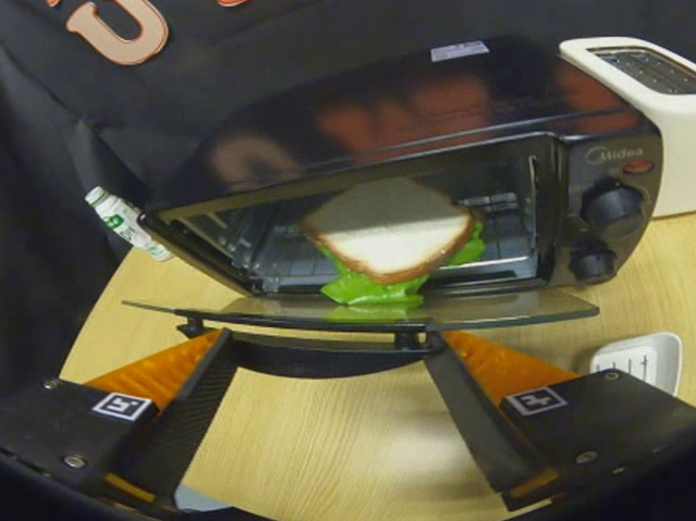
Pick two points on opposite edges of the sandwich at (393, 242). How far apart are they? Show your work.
Real size: about 12.2 cm
Edges: (334, 262), (475, 216)
Size in pixels = sqrt((475 - 334)^2 + (262 - 216)^2) = 148 px
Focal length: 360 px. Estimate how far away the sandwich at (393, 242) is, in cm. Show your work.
Distance = focal length * real size / size in pixels = 360 * 12.2 / 148 = 29.7 cm
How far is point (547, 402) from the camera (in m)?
0.072
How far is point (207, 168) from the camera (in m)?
0.307
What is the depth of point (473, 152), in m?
0.170
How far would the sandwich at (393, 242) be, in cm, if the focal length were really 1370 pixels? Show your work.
Distance = focal length * real size / size in pixels = 1370 * 12.2 / 148 = 112.9 cm
